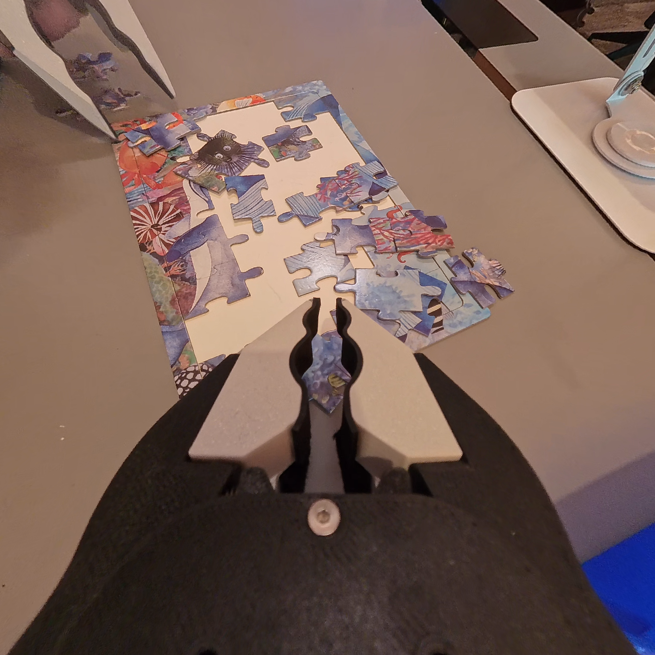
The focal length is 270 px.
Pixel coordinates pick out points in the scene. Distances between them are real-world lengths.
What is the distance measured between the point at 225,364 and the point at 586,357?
238mm

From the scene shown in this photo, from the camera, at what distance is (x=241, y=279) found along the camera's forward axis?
201mm

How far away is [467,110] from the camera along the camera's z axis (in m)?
0.293

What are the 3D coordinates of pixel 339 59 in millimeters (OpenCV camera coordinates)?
(14, -310, 317)

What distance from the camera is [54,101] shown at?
26.4 centimetres

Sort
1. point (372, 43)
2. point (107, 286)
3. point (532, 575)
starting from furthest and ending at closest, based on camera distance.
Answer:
1. point (372, 43)
2. point (107, 286)
3. point (532, 575)

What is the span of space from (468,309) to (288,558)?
19.9 cm

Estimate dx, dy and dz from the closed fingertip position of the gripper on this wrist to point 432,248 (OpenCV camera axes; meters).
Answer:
(0.082, -0.048, 0.065)

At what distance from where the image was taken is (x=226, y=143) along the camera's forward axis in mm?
255

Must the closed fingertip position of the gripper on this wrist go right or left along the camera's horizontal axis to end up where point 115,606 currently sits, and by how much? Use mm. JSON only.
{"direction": "left", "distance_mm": 31}

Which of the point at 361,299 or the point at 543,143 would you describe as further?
the point at 543,143

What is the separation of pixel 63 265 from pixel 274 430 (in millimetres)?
231

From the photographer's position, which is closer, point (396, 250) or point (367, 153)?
point (396, 250)

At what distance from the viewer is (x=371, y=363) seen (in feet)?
0.297

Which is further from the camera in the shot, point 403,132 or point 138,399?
point 403,132

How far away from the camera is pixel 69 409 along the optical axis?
0.163 meters

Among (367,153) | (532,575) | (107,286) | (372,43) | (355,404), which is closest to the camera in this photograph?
(532,575)

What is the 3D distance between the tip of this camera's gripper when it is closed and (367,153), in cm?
18.8

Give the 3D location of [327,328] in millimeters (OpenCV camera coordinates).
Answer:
(0, 1, 191)

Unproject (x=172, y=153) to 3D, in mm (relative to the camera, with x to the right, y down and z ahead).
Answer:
(-139, -156, 247)

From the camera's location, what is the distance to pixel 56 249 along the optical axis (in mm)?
203

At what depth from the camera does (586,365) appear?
19.0 cm

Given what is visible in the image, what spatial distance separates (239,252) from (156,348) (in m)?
0.090

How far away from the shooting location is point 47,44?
0.201 meters

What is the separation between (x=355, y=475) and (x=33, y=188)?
1.082 feet

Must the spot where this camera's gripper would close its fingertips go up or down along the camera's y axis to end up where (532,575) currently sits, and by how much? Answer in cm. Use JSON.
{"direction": "down", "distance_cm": 5.4}

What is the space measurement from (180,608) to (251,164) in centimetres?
28.2
